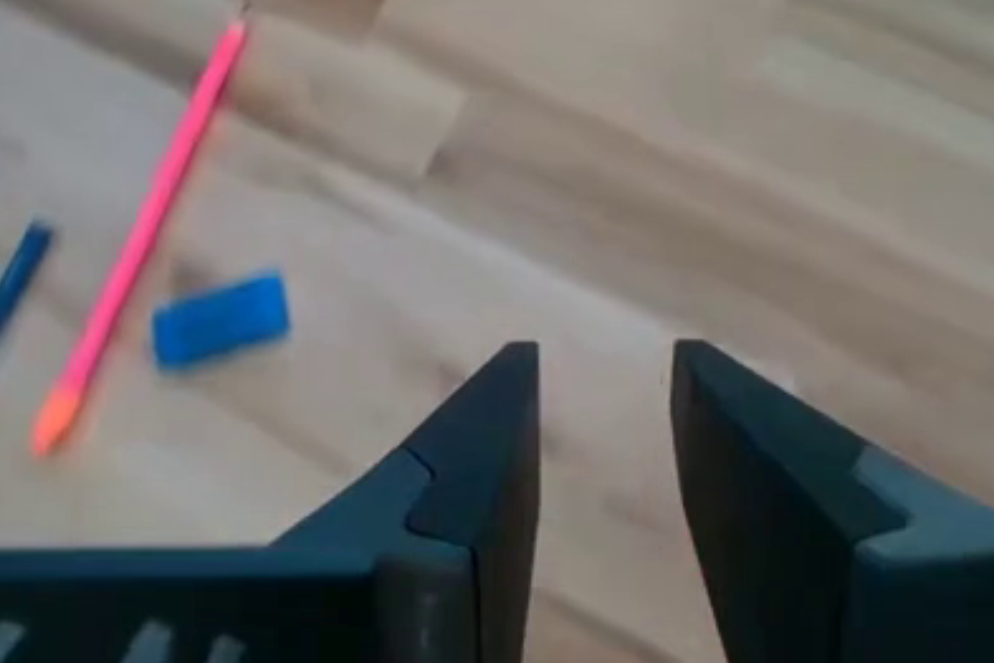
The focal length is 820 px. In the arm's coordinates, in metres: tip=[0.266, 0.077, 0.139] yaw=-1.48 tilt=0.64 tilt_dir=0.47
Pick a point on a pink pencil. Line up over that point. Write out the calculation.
Pink pencil: at (61, 406)
Spot straight below the gripper: (707, 403)
Error right in the image ~ -0.232 m
Error up in the image ~ 0.000 m
Image right, in the arm's axes = (cos(yaw), sin(yaw)) = (cos(-1.48), sin(-1.48)) = (0.091, -0.996)
Image up, in the arm's axes = (-sin(yaw), cos(yaw)) = (0.996, 0.091)
Move = error right * image right + error up * image up = -0.232 * (0.091, -0.996) + 0.000 * (0.996, 0.091) = (-0.021, 0.231) m
Goal = tip + move = (0.266, 0.077) + (-0.021, 0.231) = (0.245, 0.308) m
Distance to move = sqrt((-0.021)**2 + 0.231**2) = 0.232 m
Lined up before moving (within 0.02 m)? 0.232 >= 0.02, so no
